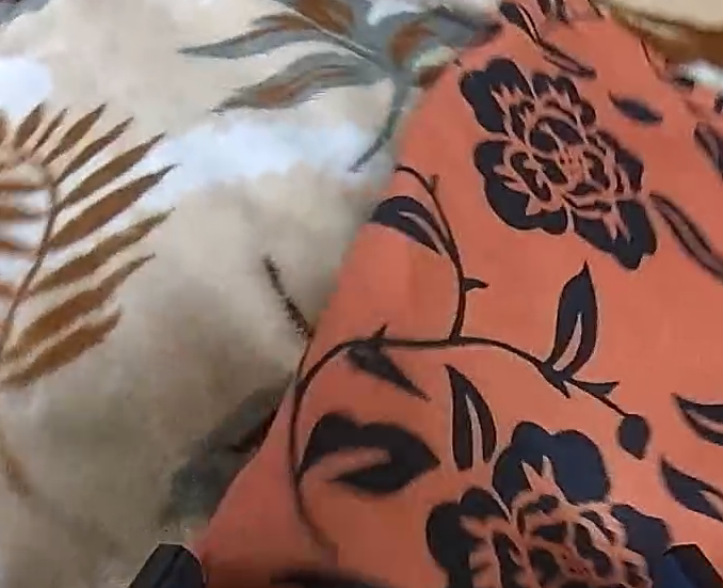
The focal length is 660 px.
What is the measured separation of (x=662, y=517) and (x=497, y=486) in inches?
1.87

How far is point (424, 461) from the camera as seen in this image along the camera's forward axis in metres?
0.13

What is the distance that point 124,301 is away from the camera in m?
0.19

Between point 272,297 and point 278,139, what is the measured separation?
0.07 m

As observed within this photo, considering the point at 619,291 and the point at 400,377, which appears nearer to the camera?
the point at 400,377

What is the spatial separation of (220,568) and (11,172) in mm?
189

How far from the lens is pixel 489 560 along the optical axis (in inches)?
4.85

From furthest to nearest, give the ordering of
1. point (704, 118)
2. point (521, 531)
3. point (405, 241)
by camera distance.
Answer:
point (704, 118) > point (405, 241) > point (521, 531)

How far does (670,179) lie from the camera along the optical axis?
20.1 centimetres

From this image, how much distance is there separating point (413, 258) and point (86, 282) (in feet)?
0.36

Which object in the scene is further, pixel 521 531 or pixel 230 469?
pixel 230 469

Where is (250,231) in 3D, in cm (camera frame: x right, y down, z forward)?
(-3.6, -2.1, 20.8)

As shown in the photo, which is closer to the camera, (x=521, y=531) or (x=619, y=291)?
(x=521, y=531)

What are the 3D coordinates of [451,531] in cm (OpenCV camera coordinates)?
(1.8, 4.7, 12.3)

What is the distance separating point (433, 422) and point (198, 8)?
248 mm

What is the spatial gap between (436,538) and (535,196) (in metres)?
0.10

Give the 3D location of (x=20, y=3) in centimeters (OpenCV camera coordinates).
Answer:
(-19.2, -16.7, 30.5)

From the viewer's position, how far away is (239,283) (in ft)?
0.64

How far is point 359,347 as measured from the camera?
13.7 centimetres

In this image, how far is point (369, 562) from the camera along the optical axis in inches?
4.49

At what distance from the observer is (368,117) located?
244 mm

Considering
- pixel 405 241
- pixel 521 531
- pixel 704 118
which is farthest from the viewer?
pixel 704 118

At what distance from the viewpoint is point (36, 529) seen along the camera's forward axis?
0.466ft
